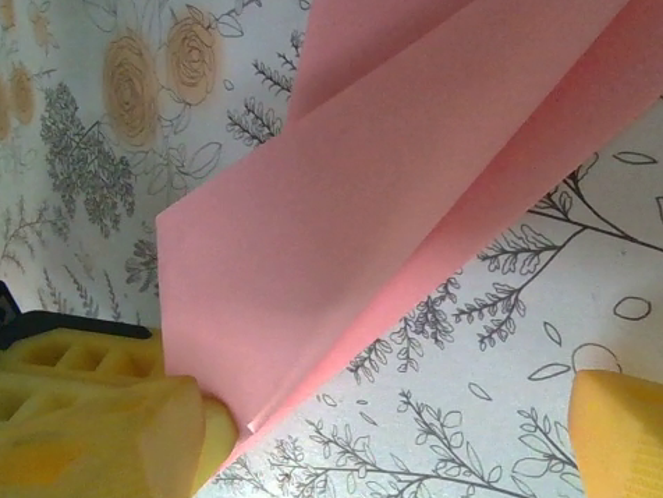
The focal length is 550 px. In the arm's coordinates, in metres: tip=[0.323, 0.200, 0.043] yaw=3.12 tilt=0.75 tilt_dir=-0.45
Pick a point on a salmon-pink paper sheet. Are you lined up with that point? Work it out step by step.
Salmon-pink paper sheet: pixel (504, 32)
Where the gripper would land, going straight down: (478, 341)
Gap right in the picture ≈ 0.013 m
Gap up in the picture ≈ 0.061 m
Picture right, in the arm's axes = (cos(yaw), sin(yaw)) = (cos(3.12), sin(3.12)) = (-1.000, 0.022)
Picture up, in the arm's axes = (-sin(yaw), cos(yaw)) = (-0.022, -1.000)
Move = gap right × picture right + gap up × picture up = 0.013 × (-1.000, 0.022) + 0.061 × (-0.022, -1.000) = (-0.014, -0.061) m
Goal = tip + move = (0.323, 0.200) + (-0.014, -0.061) = (0.309, 0.139) m
Length of the move = √((-0.014)² + (-0.061)²) = 0.063 m
Lined up (within 0.02 m)? 0.063 ≥ 0.02, so no
